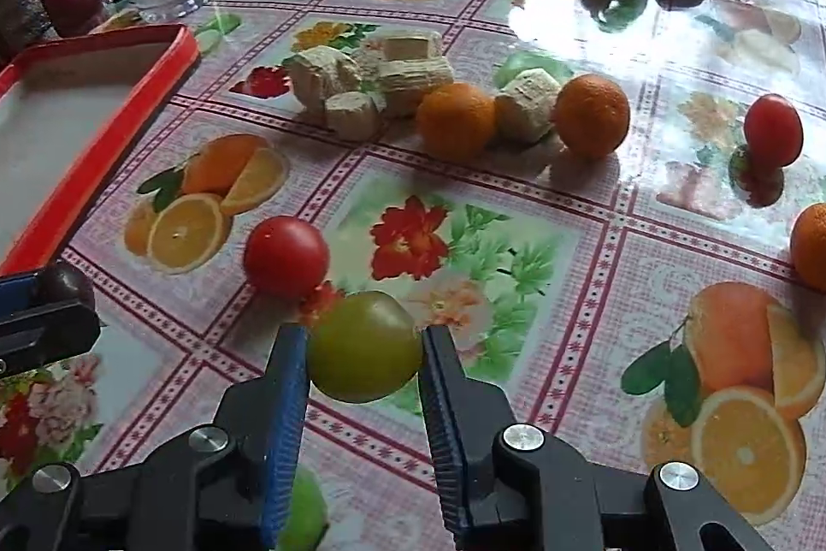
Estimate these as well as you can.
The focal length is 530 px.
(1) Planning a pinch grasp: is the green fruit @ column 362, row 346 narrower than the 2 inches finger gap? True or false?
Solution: True
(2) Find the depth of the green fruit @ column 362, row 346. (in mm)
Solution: About 110 millimetres
